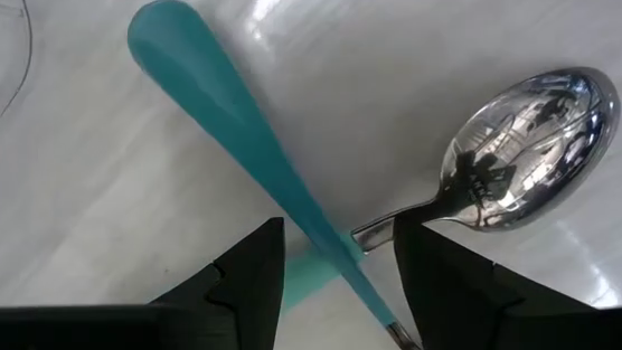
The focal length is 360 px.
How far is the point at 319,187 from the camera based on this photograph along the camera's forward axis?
0.11 meters

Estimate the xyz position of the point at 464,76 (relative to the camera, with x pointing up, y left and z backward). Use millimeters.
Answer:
(28, -43, -101)

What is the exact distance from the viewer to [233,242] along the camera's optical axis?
121 mm

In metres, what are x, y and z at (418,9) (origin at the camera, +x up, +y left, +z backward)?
(0.044, -0.029, -0.096)

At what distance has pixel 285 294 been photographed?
0.12m

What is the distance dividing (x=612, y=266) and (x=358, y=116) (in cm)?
9.5

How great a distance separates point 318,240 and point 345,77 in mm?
49

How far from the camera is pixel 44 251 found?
12.4cm

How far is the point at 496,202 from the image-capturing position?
3.93 inches

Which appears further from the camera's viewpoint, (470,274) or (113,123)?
(113,123)

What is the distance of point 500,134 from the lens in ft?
0.32

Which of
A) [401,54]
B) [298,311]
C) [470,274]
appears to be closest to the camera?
[470,274]

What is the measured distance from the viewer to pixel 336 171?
0.11 meters

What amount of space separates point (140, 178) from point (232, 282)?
6.6 cm

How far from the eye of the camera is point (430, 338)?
84mm

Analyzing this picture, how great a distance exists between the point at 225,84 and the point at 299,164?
3.2 centimetres

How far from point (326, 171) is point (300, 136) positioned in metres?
0.01

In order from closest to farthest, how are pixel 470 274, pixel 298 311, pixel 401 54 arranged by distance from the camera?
1. pixel 470 274
2. pixel 401 54
3. pixel 298 311

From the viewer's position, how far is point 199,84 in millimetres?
98

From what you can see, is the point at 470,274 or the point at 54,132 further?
the point at 54,132

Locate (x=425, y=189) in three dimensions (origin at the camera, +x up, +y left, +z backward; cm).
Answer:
(-0.4, -3.6, -11.3)

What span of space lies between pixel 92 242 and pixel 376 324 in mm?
102
